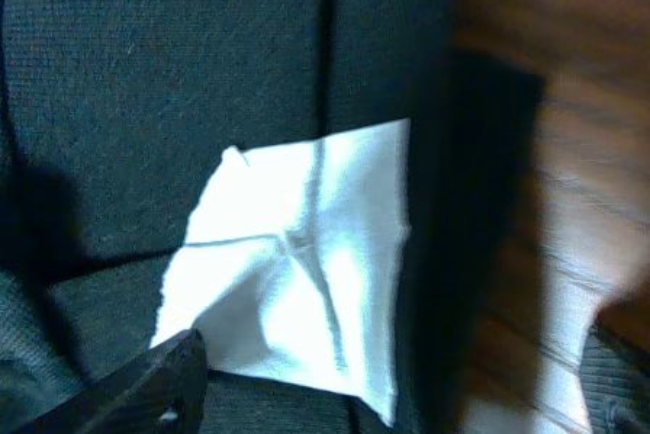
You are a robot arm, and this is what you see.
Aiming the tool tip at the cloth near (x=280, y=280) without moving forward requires 2 cm to the left and 2 cm up.
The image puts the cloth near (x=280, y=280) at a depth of 9 cm.
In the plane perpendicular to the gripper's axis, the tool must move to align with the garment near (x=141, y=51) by 4 cm to the left and 6 cm up.
